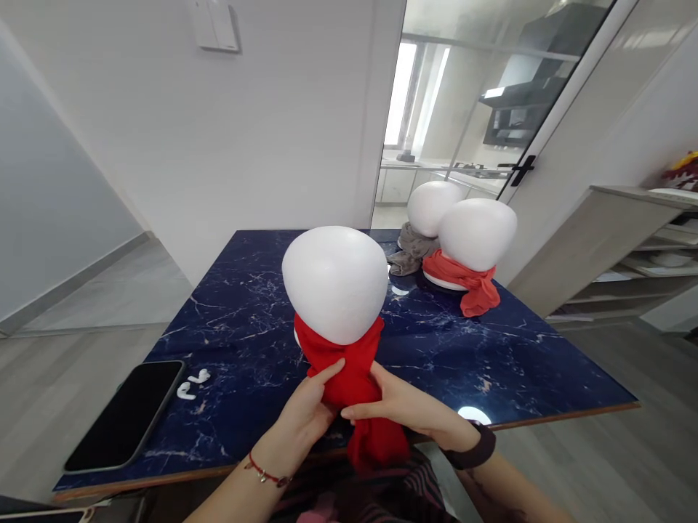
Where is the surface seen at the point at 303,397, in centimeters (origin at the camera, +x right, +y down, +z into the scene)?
(-5.4, 21.9, 27.2)

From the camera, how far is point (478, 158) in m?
2.403

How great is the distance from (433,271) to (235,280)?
52.8 cm

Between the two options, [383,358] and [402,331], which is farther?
[402,331]

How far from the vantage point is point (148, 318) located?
5.251 feet

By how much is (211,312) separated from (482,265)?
62.3 centimetres

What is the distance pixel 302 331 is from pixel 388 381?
16.9 centimetres

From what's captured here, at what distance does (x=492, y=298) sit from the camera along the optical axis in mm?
489

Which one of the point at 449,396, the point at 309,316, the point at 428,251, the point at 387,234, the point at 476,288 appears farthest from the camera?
the point at 387,234

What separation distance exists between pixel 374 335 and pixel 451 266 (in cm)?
32.0

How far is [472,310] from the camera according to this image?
52.2 cm

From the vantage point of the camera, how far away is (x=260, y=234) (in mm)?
850

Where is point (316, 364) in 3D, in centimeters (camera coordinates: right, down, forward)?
(-4.8, 20.4, 33.4)

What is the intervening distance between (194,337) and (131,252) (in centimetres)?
217.9

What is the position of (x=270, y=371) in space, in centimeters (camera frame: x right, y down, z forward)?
(-13.4, 24.9, 38.6)

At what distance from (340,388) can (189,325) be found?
361 millimetres

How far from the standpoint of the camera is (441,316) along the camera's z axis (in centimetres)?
50.8

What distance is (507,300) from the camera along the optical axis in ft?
1.834

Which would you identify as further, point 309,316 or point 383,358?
point 383,358

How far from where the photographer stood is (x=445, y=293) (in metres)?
0.586

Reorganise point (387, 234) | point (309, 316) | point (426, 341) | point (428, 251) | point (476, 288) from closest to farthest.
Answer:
point (309, 316), point (426, 341), point (476, 288), point (428, 251), point (387, 234)

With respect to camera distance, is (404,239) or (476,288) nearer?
(476,288)

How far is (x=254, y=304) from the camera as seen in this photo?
52.6 cm
